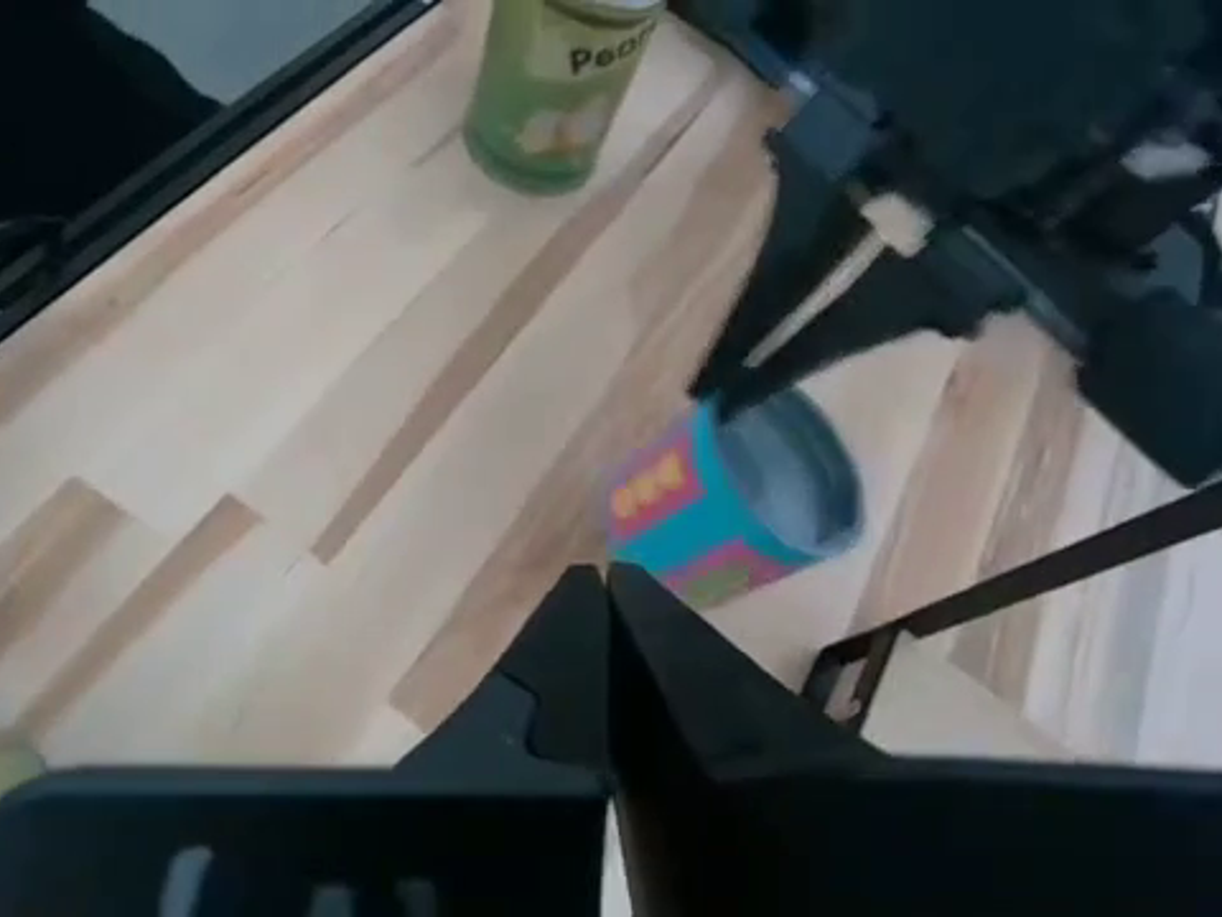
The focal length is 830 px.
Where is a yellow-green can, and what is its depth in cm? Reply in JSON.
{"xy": [563, 42], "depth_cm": 31.1}
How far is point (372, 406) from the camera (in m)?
0.318
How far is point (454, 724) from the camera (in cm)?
6.4
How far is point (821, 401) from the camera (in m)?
0.375
